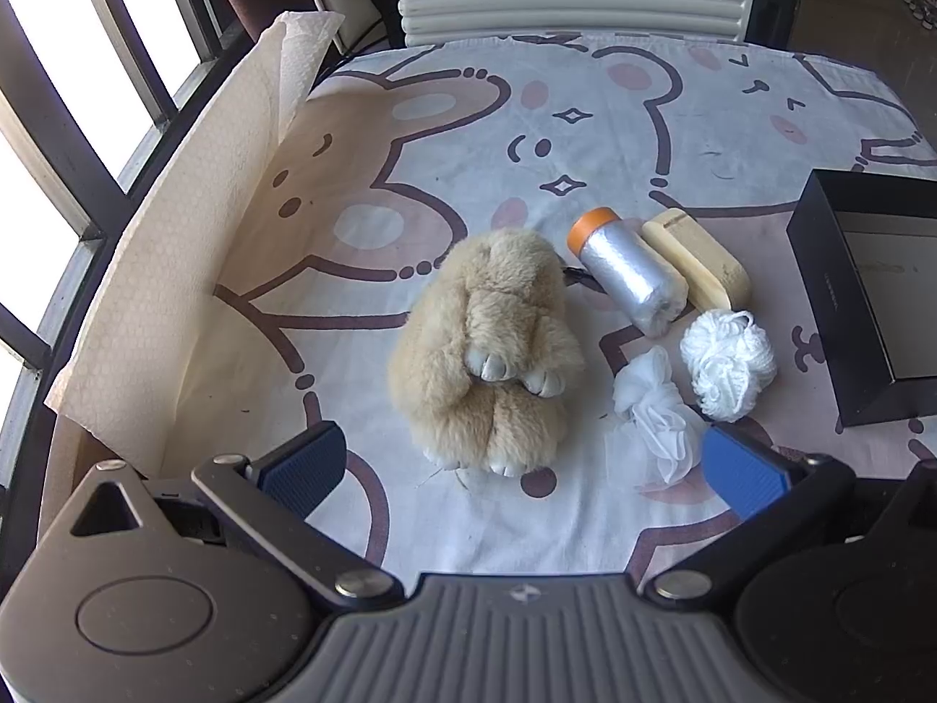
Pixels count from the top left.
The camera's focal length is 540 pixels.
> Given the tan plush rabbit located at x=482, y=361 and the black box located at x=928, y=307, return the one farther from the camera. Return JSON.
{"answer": "black box"}
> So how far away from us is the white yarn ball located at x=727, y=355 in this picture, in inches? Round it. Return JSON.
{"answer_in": 12}
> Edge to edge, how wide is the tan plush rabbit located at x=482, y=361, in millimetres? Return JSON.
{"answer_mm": 103}
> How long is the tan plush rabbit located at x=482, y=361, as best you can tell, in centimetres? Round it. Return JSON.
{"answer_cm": 15}
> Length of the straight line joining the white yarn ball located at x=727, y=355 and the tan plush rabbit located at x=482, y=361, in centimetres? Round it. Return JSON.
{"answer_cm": 15}
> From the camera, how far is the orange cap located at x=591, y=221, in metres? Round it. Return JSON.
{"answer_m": 0.38}
